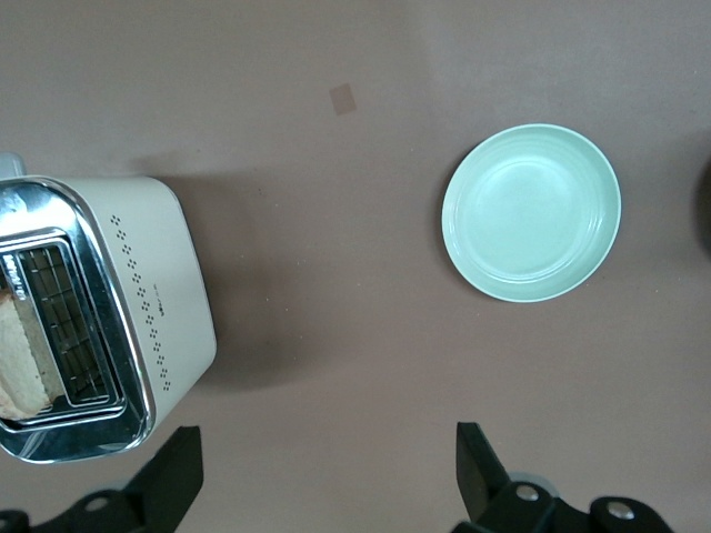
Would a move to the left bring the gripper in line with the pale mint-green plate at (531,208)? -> nope
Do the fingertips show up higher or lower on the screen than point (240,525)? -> higher
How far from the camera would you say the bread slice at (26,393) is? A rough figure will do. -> ~34 cm
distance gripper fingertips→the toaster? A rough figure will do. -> ~27 cm
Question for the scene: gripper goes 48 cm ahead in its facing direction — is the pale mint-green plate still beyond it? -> nope
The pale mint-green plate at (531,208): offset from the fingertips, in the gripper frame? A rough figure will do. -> 21 cm right, 11 cm up and 34 cm forward
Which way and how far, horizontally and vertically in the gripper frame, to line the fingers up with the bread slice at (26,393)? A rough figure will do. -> 26 cm left and 5 cm down
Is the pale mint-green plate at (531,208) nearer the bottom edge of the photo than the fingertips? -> nope
